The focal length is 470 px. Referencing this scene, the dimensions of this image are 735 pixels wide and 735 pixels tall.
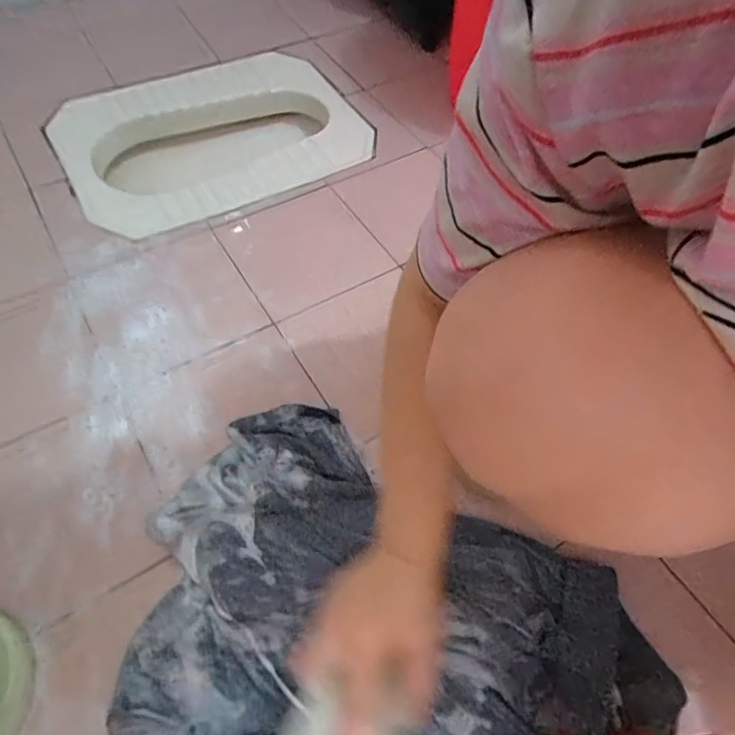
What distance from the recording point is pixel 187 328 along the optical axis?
60.0 centimetres

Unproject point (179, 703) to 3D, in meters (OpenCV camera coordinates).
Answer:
(-0.158, 0.282, 0.398)

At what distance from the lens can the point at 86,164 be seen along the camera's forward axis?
0.684m

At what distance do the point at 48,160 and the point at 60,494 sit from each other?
515 mm

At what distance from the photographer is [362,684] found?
0.342 meters

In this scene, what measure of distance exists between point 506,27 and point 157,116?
804 mm

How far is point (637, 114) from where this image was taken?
6.69 inches

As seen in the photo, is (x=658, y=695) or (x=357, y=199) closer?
(x=658, y=695)

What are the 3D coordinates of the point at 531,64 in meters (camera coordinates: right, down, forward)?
(0.062, -0.115, 0.180)

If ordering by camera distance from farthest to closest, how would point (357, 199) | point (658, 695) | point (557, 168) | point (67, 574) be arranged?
point (357, 199)
point (67, 574)
point (658, 695)
point (557, 168)

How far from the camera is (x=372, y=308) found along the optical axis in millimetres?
637

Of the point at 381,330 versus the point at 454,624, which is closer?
the point at 454,624

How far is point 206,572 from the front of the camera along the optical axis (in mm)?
447

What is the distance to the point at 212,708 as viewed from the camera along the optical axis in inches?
15.66

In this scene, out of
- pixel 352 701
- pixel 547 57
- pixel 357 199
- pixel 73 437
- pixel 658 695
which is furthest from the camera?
pixel 357 199

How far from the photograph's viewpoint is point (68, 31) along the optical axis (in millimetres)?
782

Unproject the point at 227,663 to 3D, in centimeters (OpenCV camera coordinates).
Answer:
(-12.3, 26.0, 41.6)

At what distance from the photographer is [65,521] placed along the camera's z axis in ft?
1.556

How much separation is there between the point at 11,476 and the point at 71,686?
214 millimetres

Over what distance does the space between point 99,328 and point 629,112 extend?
0.606 m

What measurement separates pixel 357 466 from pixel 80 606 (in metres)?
0.288

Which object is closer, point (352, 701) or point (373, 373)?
point (352, 701)

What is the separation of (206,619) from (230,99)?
82.9 centimetres
